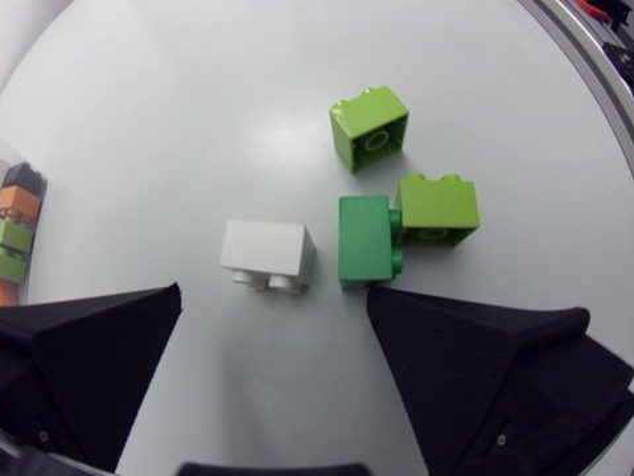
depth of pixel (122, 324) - 6.1 cm
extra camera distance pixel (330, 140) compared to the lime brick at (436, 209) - 4.9 cm
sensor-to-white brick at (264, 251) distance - 11.0 cm
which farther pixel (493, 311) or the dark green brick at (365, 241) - the dark green brick at (365, 241)
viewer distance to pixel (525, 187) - 13.5 cm
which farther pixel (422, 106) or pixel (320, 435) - pixel (422, 106)
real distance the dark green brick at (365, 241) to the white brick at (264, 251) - 3.7 cm
